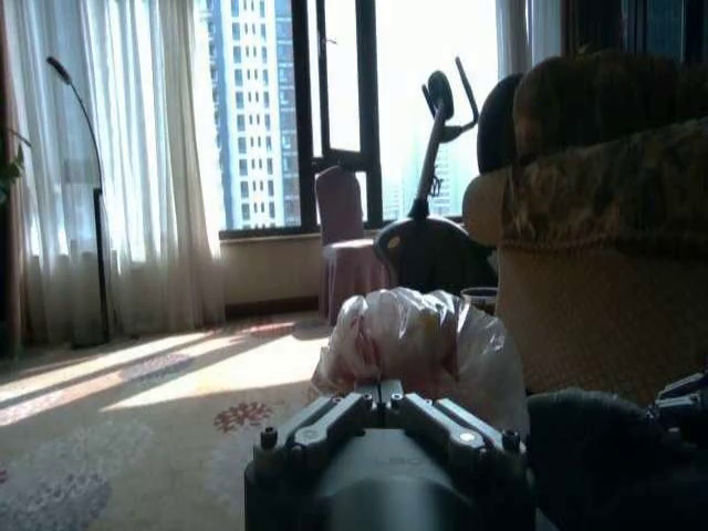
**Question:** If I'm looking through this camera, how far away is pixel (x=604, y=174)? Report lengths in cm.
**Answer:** 83.1 centimetres from the camera.

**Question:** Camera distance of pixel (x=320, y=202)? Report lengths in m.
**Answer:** It's about 2.916 metres away.

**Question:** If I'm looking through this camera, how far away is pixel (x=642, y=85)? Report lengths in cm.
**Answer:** Roughly 131.5 centimetres.

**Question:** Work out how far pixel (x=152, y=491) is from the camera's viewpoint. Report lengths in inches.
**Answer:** 39.4 inches.

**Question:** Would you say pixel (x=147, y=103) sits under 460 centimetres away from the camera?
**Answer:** Yes.

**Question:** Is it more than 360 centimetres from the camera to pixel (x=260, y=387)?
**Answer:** No.

